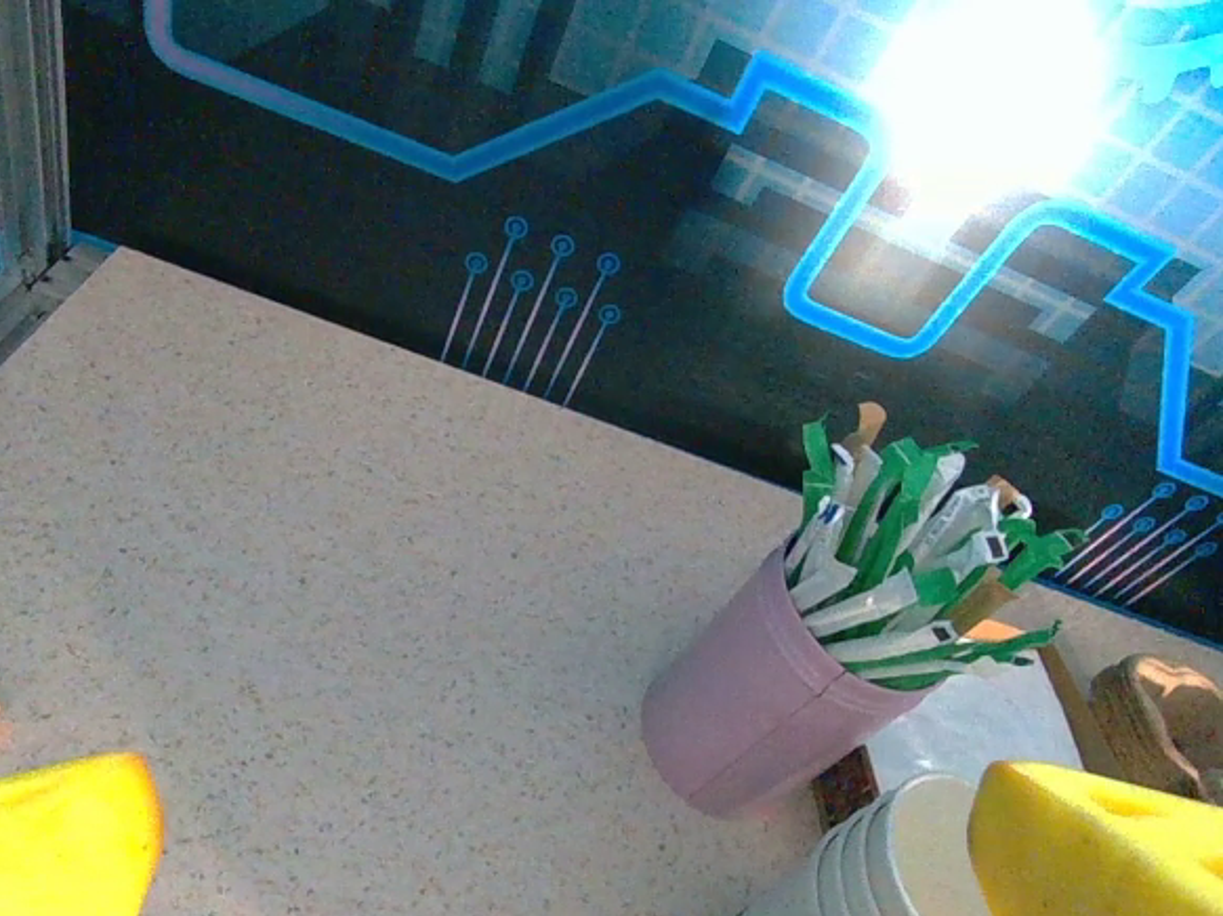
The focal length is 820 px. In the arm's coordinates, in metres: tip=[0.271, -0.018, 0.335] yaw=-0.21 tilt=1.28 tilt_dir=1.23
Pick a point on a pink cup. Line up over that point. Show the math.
Pink cup: at (753, 713)
Where the gripper would land: below the picture
Gap right in the picture ≈ 0.199 m
Gap up in the picture ≈ 0.179 m
Picture right, in the arm's axes = (cos(yaw), sin(yaw)) = (cos(-0.21), sin(-0.21)) = (0.978, -0.208)
Picture up, in the arm's axes = (-sin(yaw), cos(yaw)) = (0.208, 0.978)
Move = gap right × picture right + gap up × picture up = 0.199 × (0.978, -0.208) + 0.179 × (0.208, 0.978) = (0.232, 0.134) m
Target = tip + move = (0.271, -0.018) + (0.232, 0.134) = (0.503, 0.116) m
Distance to move = √(0.232² + 0.134²) = 0.268 m
Lined up before the move (within 0.02 m)? 0.268 ≥ 0.02, so no
